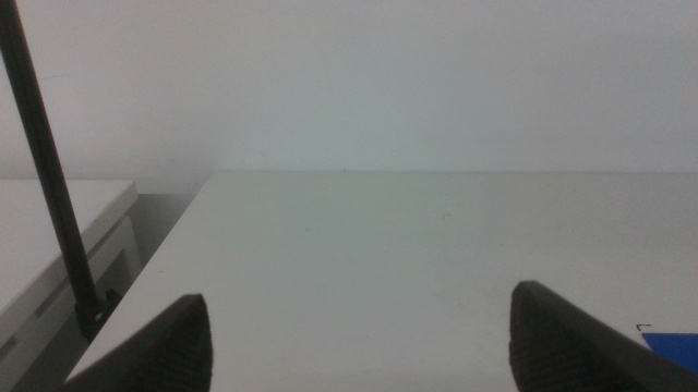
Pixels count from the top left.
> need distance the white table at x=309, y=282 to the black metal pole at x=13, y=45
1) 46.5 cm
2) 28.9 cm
2
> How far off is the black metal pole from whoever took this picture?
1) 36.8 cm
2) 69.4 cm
1
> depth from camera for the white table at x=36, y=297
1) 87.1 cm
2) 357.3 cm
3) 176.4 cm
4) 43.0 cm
4
